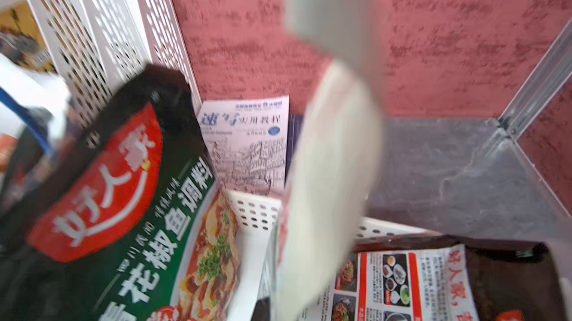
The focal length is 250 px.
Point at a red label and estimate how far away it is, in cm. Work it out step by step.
Position in the image: (102, 206)
Opposite edges: (86, 170), (140, 219)
Apparent size = √((140 - 86)² + (219 - 170)²) = 73 px
Physical size ≈ 4.7 cm
Depth = focal length · physical size / apparent size = 250 · 4.7 / 73 = 16.1 cm
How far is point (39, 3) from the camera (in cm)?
35.9
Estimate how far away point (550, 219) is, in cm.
35.2
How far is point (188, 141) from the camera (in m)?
0.219
